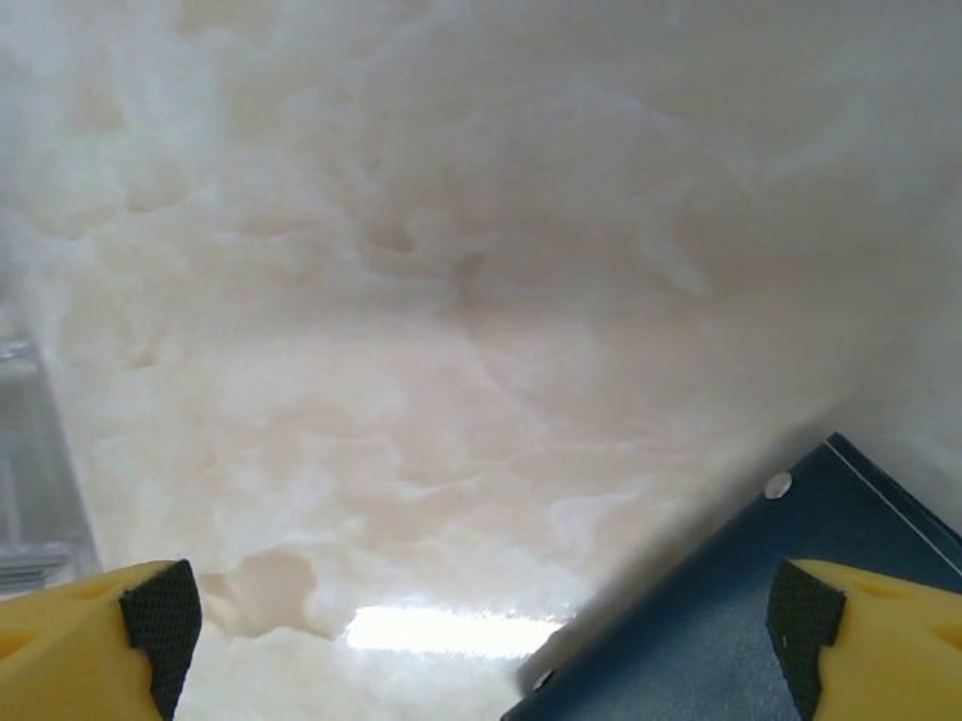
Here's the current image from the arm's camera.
In the gripper's forward direction, the gap from the tips to the small metal snap at (x=777, y=484) measures 0.032 metres.
To reach the small metal snap at (x=777, y=484), the hand has to go right.
